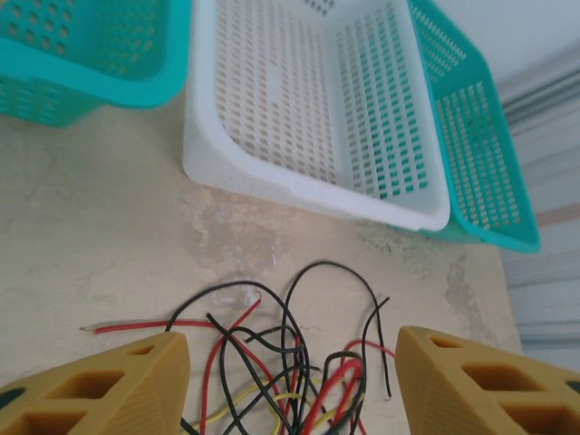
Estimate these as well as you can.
In the picture, would the teal basket at (65, 43) be moved right or left to get to the white basket at (309, 115)?
Answer: right
Look at the white basket at (309, 115). Is the teal basket at (65, 43) closer to the camera than that, or farther?
Answer: closer
